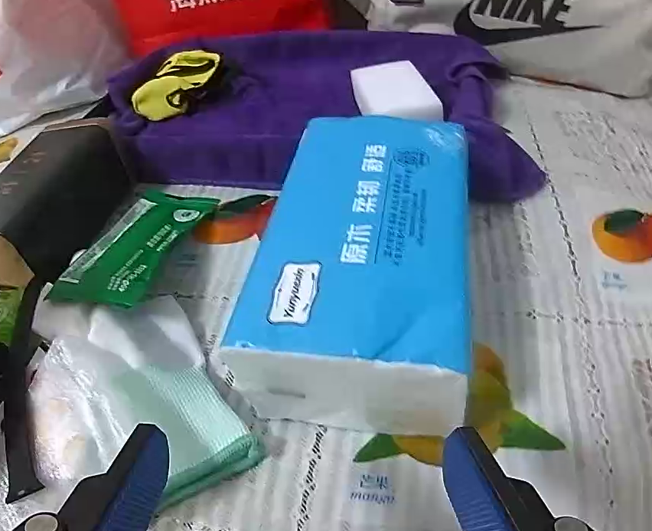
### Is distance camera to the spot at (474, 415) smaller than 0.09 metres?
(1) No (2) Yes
(1)

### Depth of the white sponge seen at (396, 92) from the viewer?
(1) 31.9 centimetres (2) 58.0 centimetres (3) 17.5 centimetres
(1)

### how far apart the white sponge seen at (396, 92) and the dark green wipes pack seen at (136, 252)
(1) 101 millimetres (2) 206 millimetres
(2)

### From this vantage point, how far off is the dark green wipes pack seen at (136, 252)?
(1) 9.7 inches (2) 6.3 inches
(1)

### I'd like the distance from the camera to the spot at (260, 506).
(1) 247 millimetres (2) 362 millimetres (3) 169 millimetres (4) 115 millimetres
(3)

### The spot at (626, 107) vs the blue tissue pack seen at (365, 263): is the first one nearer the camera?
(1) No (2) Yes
(1)

